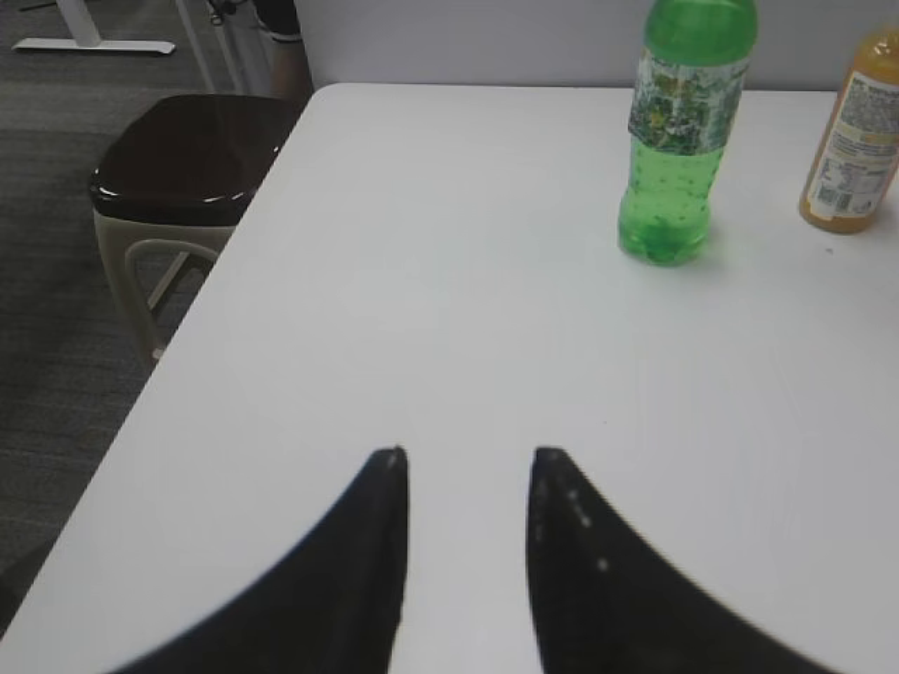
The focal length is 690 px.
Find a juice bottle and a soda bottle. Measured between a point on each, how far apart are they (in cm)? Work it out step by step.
Juice bottle: at (857, 132), depth ≈ 43.6 cm
Soda bottle: at (681, 132), depth ≈ 40.1 cm
Gap in the image plane ≈ 12.2 cm
Depth gap = 43.6 - 40.1 = 3.5 cm
Total distance = sqrt(gap in the image plane^2 + depth gap^2) = sqrt(12.2^2 + 3.5^2) = 12.7 cm
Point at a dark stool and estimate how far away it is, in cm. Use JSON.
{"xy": [190, 156], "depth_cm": 88.6}
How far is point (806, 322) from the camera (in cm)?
43.4
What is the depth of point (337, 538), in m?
0.086
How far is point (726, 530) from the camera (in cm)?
34.5
